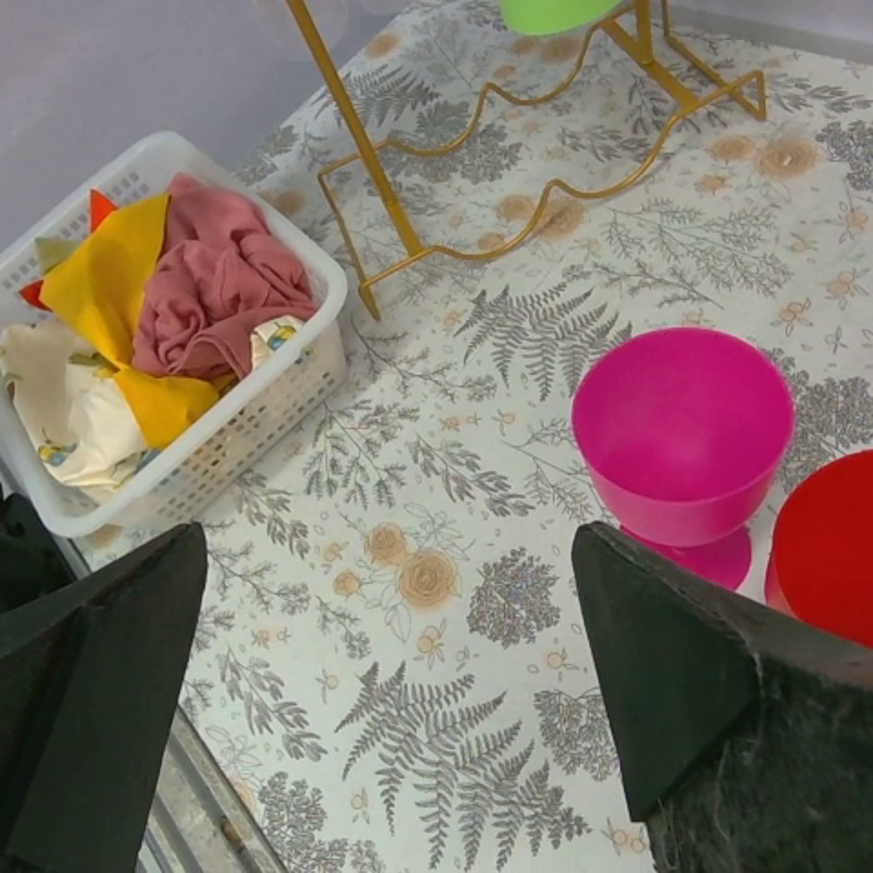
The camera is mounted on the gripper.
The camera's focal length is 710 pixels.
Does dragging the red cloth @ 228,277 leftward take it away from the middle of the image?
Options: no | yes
yes

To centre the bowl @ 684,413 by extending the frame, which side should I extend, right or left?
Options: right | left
right

